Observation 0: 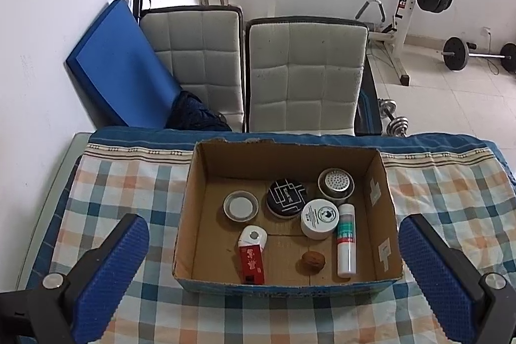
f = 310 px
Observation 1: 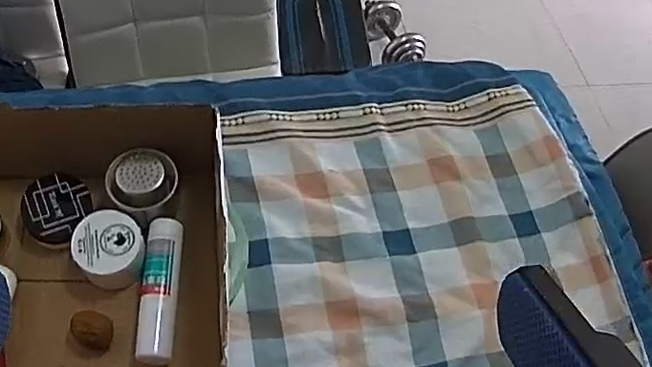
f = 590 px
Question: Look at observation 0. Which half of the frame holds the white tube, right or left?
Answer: right

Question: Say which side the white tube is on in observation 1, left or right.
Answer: left

